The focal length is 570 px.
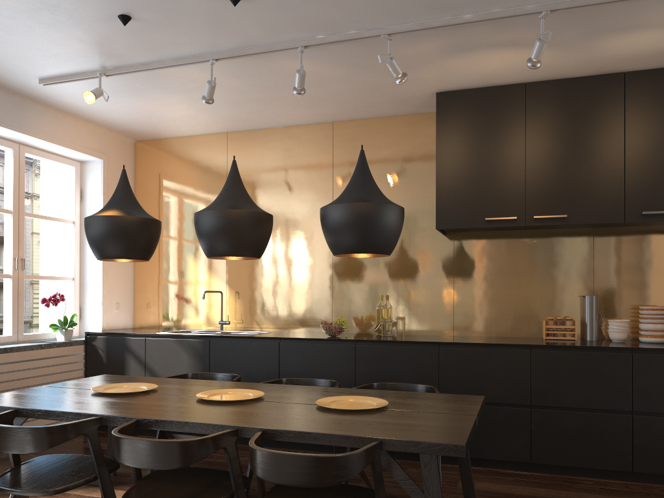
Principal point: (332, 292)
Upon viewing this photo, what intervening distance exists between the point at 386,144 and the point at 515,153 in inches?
47.9

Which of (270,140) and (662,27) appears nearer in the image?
(662,27)

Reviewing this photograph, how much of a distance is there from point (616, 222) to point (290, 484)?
314 centimetres

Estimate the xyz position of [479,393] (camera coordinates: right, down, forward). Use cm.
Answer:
(104, 72, 405)

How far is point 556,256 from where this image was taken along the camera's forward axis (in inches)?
179

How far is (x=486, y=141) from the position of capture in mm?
4276

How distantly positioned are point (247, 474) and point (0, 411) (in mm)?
1411

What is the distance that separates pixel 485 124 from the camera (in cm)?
428

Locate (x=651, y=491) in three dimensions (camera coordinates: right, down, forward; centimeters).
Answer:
(200, 125, 359)

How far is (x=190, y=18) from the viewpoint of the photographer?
3255mm

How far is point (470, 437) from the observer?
7.43ft

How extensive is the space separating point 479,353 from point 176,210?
3.30m

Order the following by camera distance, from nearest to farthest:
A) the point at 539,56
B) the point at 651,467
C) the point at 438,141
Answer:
1. the point at 539,56
2. the point at 651,467
3. the point at 438,141

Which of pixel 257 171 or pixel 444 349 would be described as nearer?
pixel 444 349

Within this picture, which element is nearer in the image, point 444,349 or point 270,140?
point 444,349

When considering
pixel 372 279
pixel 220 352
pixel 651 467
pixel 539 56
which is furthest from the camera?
pixel 372 279

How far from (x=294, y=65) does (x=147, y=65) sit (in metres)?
0.99

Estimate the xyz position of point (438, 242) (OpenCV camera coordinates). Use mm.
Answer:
(903, -417, 4852)

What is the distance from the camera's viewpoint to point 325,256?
17.0 ft

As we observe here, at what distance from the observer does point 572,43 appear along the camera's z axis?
3554 millimetres

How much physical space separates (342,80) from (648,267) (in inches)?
106

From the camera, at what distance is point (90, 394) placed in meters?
3.10

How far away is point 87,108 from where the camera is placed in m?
4.83
